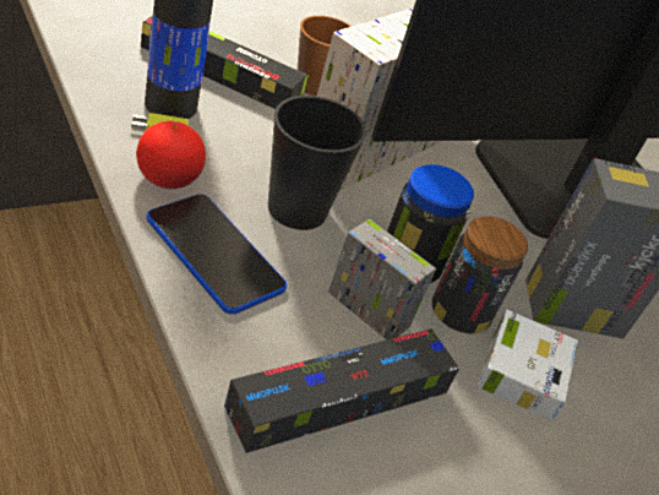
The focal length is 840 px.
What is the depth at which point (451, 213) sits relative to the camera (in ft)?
2.495

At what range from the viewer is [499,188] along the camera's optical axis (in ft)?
3.184

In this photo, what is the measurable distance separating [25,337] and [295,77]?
884 mm

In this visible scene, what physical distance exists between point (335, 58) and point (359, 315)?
10.22 inches

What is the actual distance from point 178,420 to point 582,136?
917 millimetres

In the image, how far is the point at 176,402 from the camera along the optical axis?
5.096 ft

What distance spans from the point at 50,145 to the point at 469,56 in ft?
3.851

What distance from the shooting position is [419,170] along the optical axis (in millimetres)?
781

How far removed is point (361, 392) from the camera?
0.665m

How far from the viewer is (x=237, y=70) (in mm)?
978

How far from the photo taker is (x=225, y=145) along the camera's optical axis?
0.917 metres

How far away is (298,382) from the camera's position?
658mm

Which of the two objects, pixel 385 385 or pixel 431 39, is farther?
pixel 431 39

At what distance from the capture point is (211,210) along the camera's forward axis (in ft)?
2.700

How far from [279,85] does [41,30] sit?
29.9 centimetres

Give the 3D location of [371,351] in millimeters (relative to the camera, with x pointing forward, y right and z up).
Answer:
(700, 35, -86)

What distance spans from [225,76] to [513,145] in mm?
357

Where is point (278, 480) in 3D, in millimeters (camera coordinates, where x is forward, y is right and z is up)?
(633, -38, -176)

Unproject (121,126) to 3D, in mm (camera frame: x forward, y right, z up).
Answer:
(899, -223, 130)
